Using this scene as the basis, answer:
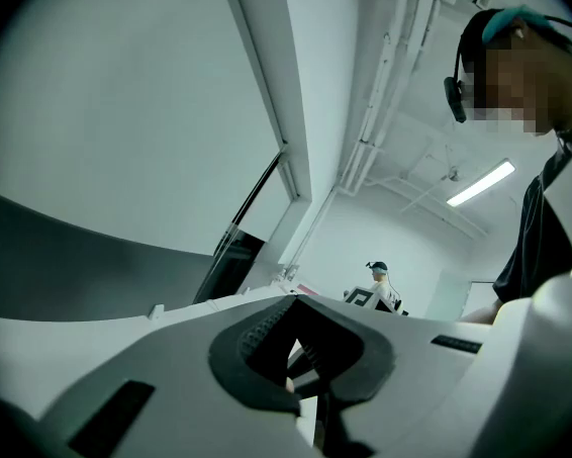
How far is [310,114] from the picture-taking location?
0.684m

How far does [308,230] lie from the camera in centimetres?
275.8

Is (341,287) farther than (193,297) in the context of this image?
Yes

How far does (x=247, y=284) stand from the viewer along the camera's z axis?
3.064ft

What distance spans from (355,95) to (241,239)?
6.796 ft

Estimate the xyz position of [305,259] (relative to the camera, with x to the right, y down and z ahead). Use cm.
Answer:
(37.5, 58.6, 289.2)

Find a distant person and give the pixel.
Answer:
(377, 276)

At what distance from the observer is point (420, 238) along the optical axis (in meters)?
2.567

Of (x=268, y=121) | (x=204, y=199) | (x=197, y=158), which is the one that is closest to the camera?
(x=197, y=158)

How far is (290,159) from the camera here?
108.4 cm

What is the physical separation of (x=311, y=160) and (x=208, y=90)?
2.669ft

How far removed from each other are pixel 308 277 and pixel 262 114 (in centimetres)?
269.2

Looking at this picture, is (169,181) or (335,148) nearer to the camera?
(169,181)

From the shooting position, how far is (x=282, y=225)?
1685 mm

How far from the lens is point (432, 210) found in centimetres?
245.5

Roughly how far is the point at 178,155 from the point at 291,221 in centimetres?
135.1

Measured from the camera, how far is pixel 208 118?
416 millimetres

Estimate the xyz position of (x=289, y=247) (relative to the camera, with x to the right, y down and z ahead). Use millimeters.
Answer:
(40, 214, 1783)
